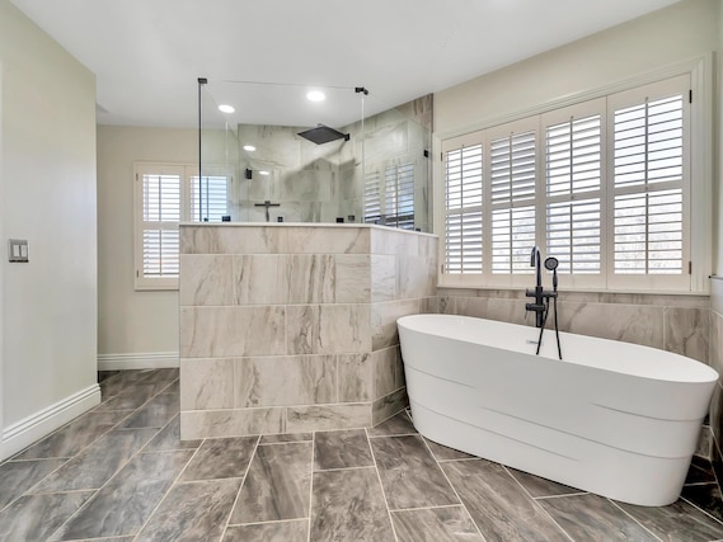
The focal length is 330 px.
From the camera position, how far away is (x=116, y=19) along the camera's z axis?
1.97 meters

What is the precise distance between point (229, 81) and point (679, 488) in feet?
11.6

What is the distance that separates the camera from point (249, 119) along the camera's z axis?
2939 millimetres

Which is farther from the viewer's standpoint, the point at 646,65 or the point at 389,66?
the point at 389,66

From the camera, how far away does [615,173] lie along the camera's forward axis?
6.42 ft

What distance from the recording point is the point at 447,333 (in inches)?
89.4

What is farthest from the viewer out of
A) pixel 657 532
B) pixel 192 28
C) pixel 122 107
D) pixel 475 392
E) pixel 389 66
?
pixel 122 107

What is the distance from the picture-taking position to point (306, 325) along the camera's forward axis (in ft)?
6.56

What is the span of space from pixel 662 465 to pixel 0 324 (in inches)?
126

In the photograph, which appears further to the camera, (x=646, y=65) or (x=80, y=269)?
(x=80, y=269)

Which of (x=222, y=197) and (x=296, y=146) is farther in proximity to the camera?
(x=296, y=146)

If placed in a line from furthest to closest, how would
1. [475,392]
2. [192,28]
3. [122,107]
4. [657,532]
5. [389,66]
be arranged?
[122,107] → [389,66] → [192,28] → [475,392] → [657,532]

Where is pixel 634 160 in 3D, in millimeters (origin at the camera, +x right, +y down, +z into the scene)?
(1608, -650, 1899)

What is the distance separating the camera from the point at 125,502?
1.40 meters

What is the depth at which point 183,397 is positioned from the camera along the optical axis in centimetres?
192

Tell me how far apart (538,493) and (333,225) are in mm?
1700

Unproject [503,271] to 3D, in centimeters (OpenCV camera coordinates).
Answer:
(106, 0, 241)

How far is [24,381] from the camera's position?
1921 millimetres

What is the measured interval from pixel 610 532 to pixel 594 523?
52 millimetres

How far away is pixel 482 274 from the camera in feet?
8.27

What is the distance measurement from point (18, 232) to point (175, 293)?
1599 mm

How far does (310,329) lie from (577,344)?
5.19ft

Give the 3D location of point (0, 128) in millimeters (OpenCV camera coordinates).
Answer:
(-1928, -762, 1766)
